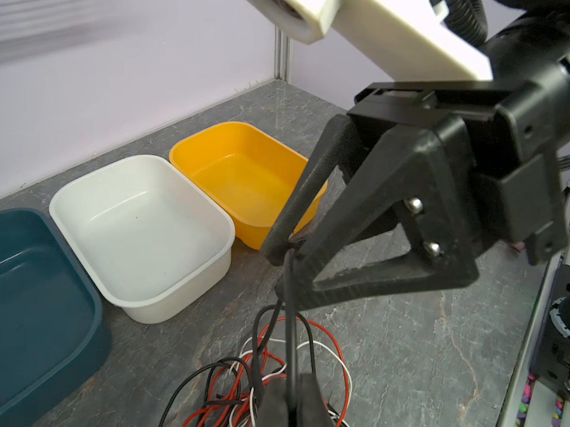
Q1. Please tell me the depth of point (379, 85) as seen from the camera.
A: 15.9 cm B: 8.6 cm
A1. A

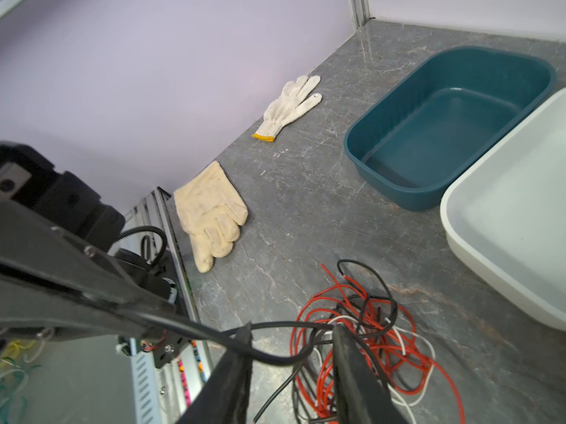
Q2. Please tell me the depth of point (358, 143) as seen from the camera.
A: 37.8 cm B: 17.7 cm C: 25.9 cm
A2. A

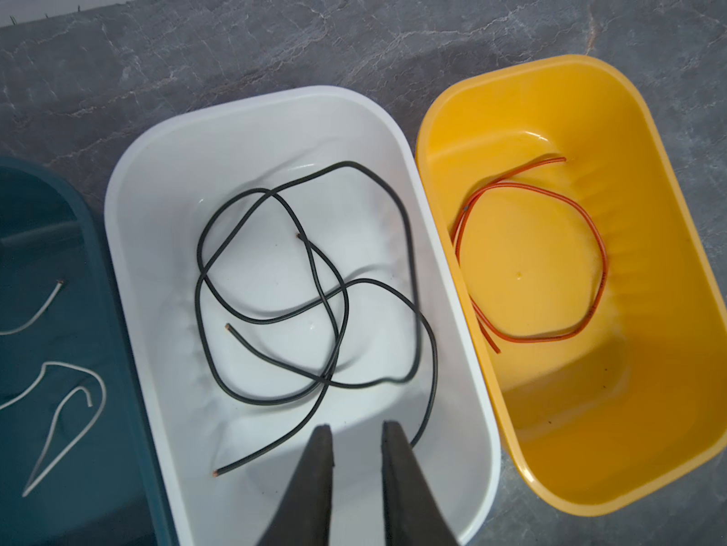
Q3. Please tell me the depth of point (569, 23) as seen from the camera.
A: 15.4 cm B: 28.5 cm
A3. B

